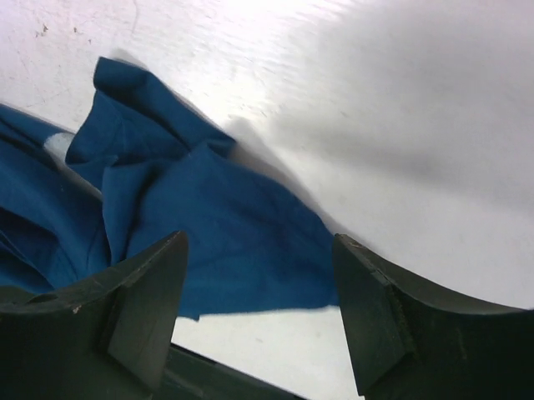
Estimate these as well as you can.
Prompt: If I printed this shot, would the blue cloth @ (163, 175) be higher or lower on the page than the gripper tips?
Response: higher

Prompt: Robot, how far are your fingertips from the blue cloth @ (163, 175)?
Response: around 10.3 cm

